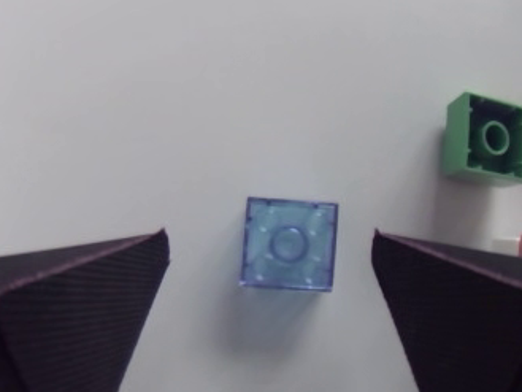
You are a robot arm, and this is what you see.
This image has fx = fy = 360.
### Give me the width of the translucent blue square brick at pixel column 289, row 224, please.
0.030 m

